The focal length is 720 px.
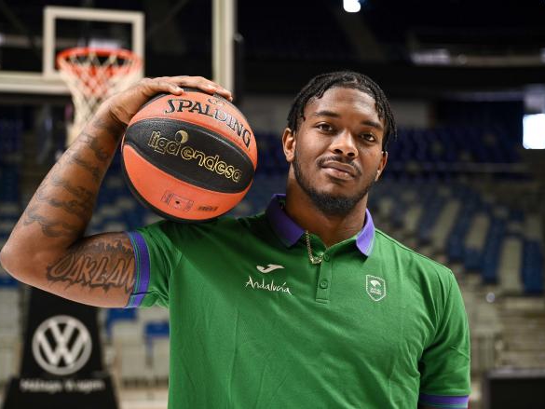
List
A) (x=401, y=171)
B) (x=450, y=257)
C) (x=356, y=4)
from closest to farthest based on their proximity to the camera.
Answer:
(x=356, y=4)
(x=450, y=257)
(x=401, y=171)

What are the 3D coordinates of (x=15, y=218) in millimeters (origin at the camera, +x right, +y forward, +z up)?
(-3555, 9888, -193)

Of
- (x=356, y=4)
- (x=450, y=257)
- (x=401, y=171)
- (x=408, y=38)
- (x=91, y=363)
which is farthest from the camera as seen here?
(x=408, y=38)

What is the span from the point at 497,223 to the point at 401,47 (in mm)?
4794

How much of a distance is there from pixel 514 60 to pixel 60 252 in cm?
1474

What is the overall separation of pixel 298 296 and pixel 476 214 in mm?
10920

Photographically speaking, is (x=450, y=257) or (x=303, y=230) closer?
(x=303, y=230)

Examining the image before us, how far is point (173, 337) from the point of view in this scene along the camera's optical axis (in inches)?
64.4

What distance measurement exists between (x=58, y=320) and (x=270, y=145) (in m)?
8.30

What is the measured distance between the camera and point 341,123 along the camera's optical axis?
1669 mm

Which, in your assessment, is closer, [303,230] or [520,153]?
[303,230]

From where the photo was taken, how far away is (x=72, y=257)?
1.56m

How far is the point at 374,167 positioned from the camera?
1.68 metres

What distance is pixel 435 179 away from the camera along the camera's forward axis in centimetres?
1296

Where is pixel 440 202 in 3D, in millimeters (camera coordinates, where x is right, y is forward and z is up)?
(2833, 12153, 31)

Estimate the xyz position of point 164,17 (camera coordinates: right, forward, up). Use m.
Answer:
(-0.84, 5.60, 1.46)

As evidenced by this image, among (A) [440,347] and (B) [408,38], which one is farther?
(B) [408,38]

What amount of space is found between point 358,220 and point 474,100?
53.4 feet

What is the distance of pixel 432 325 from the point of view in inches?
66.5

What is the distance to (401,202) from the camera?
11982 mm

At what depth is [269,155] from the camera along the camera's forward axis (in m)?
12.7

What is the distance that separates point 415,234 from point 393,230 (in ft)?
1.35

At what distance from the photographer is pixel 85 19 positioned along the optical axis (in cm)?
515
